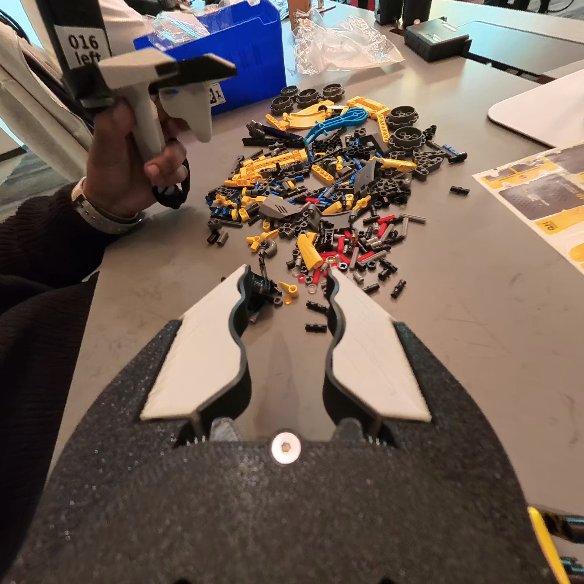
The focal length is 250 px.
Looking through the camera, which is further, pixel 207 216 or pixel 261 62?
pixel 261 62

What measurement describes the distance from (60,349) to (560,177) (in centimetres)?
47.0

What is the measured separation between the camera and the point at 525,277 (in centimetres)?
17.8

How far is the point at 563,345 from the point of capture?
0.150m

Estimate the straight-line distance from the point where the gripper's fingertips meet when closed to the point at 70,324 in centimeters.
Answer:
23.1

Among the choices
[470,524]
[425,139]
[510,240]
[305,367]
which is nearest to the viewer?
[470,524]

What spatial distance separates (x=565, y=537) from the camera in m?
0.088

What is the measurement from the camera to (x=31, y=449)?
0.174m

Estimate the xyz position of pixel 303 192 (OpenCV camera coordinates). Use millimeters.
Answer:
(13, -113, 277)

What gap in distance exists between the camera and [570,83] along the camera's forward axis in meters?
0.288

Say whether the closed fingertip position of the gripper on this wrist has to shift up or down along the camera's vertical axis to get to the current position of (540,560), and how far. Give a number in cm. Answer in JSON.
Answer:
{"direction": "down", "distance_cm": 6.0}

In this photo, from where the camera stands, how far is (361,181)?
252mm

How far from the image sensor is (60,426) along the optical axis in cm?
18.9

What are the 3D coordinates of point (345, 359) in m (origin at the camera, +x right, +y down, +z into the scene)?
(0.017, 0.021, 0.077)

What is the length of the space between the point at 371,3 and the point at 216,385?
3.906 m

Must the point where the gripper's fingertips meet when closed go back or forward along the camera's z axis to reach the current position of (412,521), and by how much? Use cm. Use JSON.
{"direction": "back", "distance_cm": 11.0}

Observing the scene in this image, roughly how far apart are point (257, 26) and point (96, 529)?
0.555 meters

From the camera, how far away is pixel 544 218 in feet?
0.657

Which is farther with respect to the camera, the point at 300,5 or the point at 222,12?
the point at 300,5

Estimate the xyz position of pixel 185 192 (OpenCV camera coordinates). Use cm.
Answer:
(-12.6, -11.7, 29.0)

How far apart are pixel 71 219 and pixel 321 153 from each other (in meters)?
0.298

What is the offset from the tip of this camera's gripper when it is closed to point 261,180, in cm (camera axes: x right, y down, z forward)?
(-3.9, -12.6, 15.6)

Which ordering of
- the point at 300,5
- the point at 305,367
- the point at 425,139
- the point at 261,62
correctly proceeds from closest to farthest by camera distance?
the point at 305,367 → the point at 425,139 → the point at 261,62 → the point at 300,5

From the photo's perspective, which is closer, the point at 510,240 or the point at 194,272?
the point at 510,240

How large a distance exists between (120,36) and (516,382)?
0.904m

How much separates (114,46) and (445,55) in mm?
664

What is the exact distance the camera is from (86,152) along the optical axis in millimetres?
863
